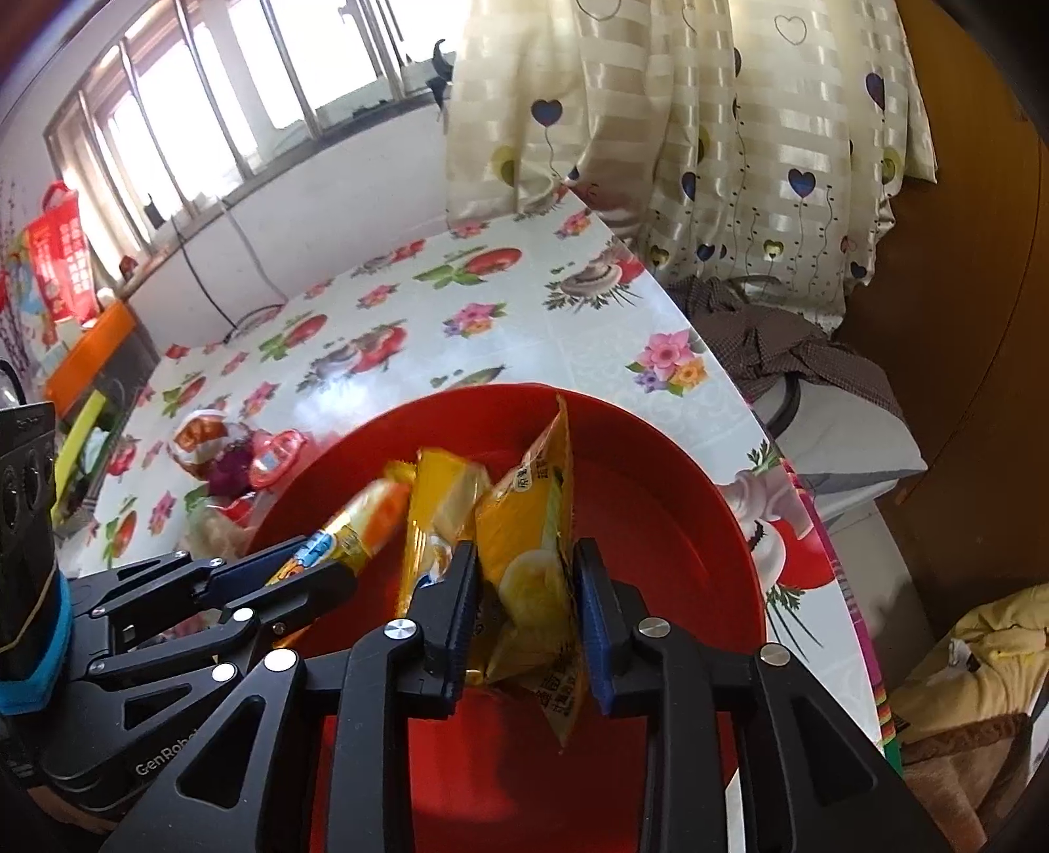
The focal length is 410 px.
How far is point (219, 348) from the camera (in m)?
0.48
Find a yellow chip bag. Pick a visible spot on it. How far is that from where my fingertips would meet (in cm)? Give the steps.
Where the fingertips would meet: pixel (527, 556), depth: about 12.9 cm
Yellow chip bag: pixel (526, 514), depth: about 10.3 cm
Ahead = object depth - fingertip depth = 10.3 - 12.9 = -2.6 cm
Right of the fingertips: about -0.1 cm
Down from the fingertips: about -1.9 cm
Total distance = sqrt(ahead^2 + right^2 + down^2) = sqrt((-2.6)^2 + (-0.1)^2 + (-1.9)^2) = 3.2 cm
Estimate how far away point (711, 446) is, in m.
0.17
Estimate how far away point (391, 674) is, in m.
0.06
